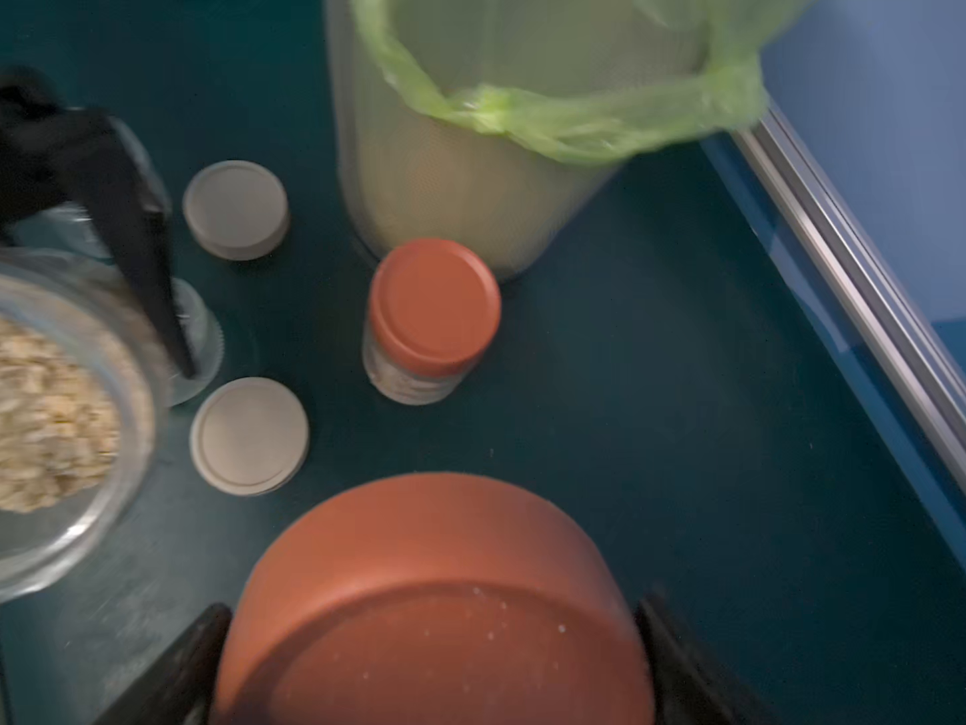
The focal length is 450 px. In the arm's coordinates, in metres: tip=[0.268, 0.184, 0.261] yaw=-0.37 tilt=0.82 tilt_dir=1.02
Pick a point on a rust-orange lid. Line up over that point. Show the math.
Rust-orange lid: at (431, 666)
Going straight down, the gripper lands at: (422, 631)
Gap right in the image ≈ -0.003 m
Gap up in the image ≈ -0.001 m
Image right, in the arm's axes = (cos(yaw), sin(yaw)) = (cos(-0.37), sin(-0.37)) = (0.932, -0.362)
Image up, in the arm's axes = (-sin(yaw), cos(yaw)) = (0.362, 0.932)
Move = gap right · image right + gap up · image up = -0.003 · (0.932, -0.362) + (-0.001) · (0.362, 0.932) = (-0.003, 0.000) m
Target = tip + move = (0.268, 0.184) + (-0.003, 0.000) = (0.265, 0.184) m
Distance to move = √((-0.003)² + 0.000²) = 0.003 m
Lined up already (within 0.02 m)? 0.003 < 0.02, so yes
